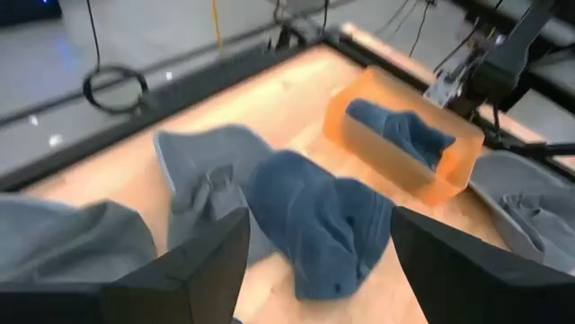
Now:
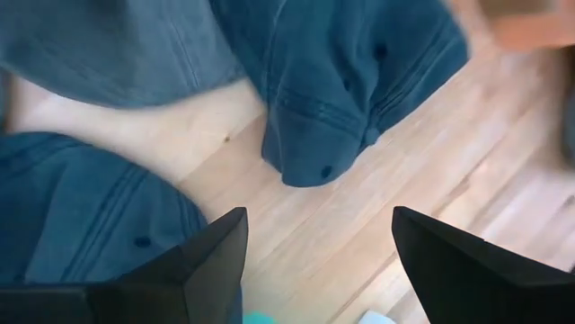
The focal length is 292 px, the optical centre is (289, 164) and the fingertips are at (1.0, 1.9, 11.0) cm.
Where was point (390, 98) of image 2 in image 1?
[365, 244]
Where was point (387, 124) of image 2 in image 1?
[371, 261]
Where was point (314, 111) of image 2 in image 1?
[319, 250]
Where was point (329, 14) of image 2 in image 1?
[314, 205]
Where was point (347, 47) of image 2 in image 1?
[328, 218]
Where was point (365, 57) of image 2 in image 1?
[340, 222]
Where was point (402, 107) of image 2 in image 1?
[375, 248]
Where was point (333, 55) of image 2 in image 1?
[323, 224]
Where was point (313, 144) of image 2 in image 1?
[324, 270]
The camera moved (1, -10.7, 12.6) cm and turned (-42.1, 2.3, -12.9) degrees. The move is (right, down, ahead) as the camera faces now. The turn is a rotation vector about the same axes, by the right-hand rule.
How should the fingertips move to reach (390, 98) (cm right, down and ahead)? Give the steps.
In image 1: (365, 244)
Lens distortion: small
With the camera's turn undone = (365, 244) rotated by (42.1, -2.3, 12.9) degrees = (361, 35)
Shift in y = 35 − 98 = -63 px
Pixels from centre = 35 − 164 = -129 px
Depth = (focal length × move down − pixels from centre × move ahead) / shift = (292 × (-10.7) − (-129) × 12.6) / (-63) = (-3124.4 − (-1625.4)) / (-63) = -1499 / (-63) = 23.8 cm
Right of the camera = (x − centre x) × depth / focal length = (390 − 289) × 23.8 / 292 = 8.2 cm
Down from the camera = (y − centre y) × depth / focal length = (98 − 164) × 23.8 / 292 = -5.4 cm
From the fingertips = (right, down, depth) − fingertips = (8.2, -5.4, 23.8) − (1.0, 1.9, 11.0) = (7.2, -7.3, 12.8) cm
Between the fingers? no
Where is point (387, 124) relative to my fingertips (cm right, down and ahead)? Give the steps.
In image 1: (371, 261)
Lens distortion: small
With the camera's turn undone = (371, 261) rotated by (42.1, -2.3, 12.9) degrees = (361, 53)
Shift in y = 53 − 124 = -71 px
Pixels from centre = 53 − 164 = -111 px
Depth = (focal length × move down − pixels from centre × move ahead) / shift = (292 × (-10.7) − (-111) × 12.6) / (-71) = (-3124.4 − (-1398.6)) / (-71) = -1725.8 / (-71) = 24.3 cm
Right of the camera = (x − centre x) × depth / focal length = (387 − 289) × 24.3 / 292 = 8.2 cm
Down from the camera = (y − centre y) × depth / focal length = (124 − 164) × 24.3 / 292 = -3.3 cm
From the fingertips = (right, down, depth) − fingertips = (8.2, -3.3, 24.3) − (1.0, 1.9, 11.0) = (7.2, -5.2, 13.3) cm
Between the fingers? no
